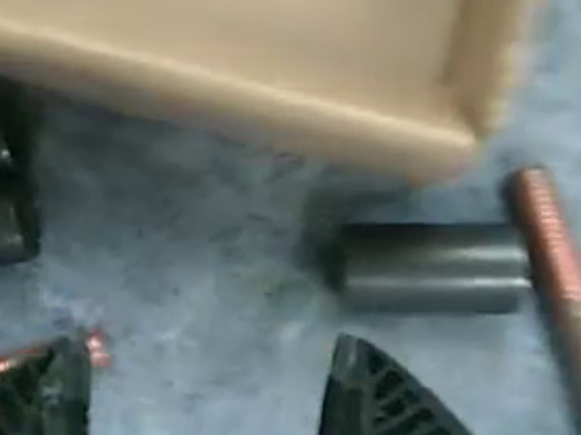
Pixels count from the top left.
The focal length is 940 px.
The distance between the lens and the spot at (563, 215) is twenty centimetres.
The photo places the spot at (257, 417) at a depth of twenty centimetres.
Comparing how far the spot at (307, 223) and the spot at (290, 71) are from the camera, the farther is the spot at (307, 223).
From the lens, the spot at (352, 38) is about twenty centimetres away.
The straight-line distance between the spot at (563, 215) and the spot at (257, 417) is seven centimetres.
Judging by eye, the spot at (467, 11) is twenty centimetres from the camera.
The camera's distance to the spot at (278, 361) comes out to twenty centimetres.
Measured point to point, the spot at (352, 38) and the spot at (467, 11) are two centimetres apart.
